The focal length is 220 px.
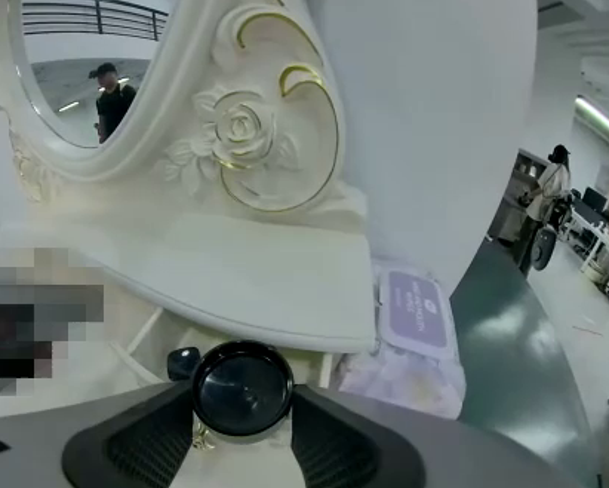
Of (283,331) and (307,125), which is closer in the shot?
(283,331)

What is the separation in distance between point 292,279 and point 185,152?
17.7 centimetres

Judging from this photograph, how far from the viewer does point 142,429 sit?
4.7cm

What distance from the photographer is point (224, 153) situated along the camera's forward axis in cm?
18.8

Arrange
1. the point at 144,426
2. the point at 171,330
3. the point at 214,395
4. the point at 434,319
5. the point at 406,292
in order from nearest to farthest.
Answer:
1. the point at 144,426
2. the point at 214,395
3. the point at 171,330
4. the point at 434,319
5. the point at 406,292

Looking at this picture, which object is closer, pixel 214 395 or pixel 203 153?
pixel 214 395

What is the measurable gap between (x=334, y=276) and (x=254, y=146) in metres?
0.13

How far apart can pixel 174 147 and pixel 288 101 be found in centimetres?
13.2

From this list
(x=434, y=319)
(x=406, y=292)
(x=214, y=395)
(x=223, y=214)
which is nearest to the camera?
(x=214, y=395)

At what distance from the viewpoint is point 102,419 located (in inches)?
1.53

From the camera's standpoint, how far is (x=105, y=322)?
0.640 ft

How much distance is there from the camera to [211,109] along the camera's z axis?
0.602 ft

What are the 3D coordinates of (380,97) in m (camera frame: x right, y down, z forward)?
(0.071, -0.129, 0.187)

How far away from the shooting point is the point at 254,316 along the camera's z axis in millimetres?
137

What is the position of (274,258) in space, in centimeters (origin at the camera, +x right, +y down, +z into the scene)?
(-2.5, 1.3, 19.1)

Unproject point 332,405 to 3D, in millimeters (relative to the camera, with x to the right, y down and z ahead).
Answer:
(15, 64, 78)

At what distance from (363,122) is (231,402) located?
235mm

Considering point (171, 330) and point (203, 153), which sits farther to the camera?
point (203, 153)

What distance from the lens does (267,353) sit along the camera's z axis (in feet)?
0.34

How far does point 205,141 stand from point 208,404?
0.23 meters

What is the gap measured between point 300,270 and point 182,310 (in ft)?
0.32

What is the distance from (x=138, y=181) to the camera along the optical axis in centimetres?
23.7

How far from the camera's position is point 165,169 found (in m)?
0.23
